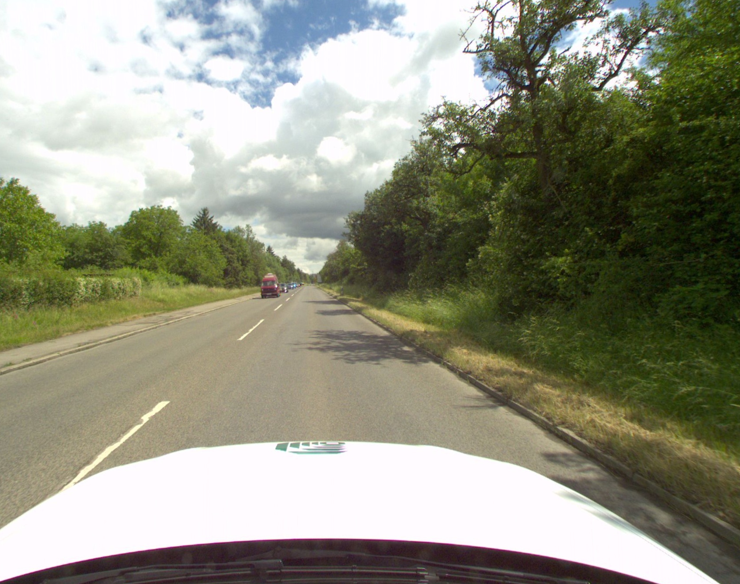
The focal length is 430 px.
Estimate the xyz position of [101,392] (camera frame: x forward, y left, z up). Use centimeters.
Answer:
(570, 391, -145)

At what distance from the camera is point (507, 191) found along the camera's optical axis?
40.8 feet

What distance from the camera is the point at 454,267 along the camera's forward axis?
2124 cm

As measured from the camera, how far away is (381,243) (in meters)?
29.7

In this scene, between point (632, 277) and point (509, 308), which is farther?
point (509, 308)

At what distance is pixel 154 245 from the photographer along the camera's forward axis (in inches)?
2477

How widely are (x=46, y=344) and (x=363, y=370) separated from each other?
9825 mm

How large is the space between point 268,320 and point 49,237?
59.3 feet

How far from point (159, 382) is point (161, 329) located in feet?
33.1

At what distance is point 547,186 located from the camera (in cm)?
1056

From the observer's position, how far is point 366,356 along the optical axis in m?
8.71

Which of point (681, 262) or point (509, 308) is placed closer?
point (681, 262)

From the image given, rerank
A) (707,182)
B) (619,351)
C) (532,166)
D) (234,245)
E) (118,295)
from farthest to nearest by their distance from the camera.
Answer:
(234,245), (118,295), (532,166), (707,182), (619,351)

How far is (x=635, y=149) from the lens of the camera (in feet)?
32.0

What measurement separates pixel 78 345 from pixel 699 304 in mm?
13596

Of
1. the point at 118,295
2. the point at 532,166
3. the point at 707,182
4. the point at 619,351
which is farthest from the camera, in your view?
the point at 118,295

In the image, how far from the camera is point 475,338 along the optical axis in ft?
36.0

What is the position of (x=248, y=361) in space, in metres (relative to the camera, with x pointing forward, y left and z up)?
(8.10, 2.40, -1.34)

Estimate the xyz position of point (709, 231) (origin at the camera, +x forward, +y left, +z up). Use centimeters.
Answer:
(842, -577, 105)

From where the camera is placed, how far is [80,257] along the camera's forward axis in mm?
42949

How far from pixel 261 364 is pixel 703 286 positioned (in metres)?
7.77

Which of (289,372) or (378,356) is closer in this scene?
(289,372)

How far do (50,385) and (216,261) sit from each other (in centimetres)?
5112
